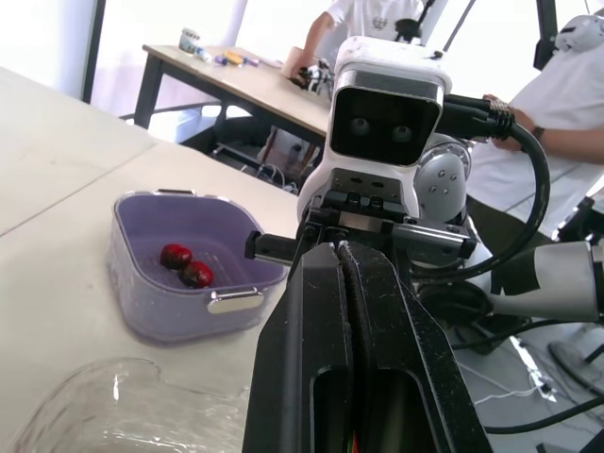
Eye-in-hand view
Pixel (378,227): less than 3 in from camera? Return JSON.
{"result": false}
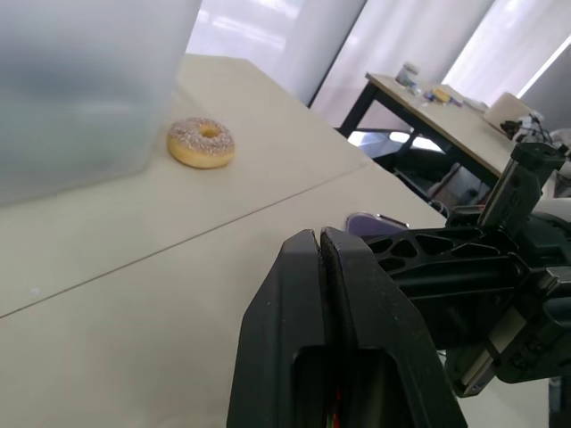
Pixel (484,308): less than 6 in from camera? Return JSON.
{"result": true}
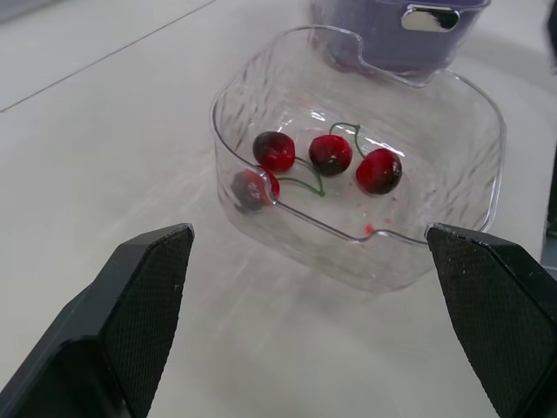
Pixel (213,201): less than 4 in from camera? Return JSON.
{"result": false}
